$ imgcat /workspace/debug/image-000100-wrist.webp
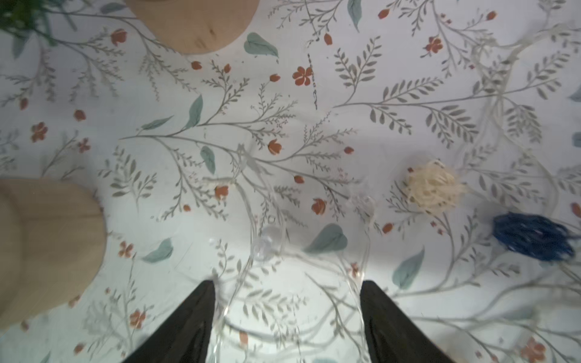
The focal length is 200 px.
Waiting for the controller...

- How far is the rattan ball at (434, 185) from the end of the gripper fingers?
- 11.7cm
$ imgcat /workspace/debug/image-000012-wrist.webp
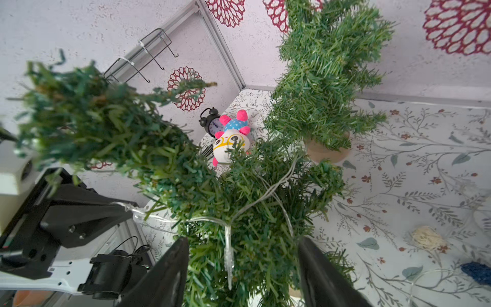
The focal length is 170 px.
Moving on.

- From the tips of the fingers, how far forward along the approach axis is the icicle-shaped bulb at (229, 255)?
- 1.7cm
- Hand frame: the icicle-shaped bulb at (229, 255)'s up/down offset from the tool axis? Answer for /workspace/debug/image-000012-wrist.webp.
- down: 3.1cm
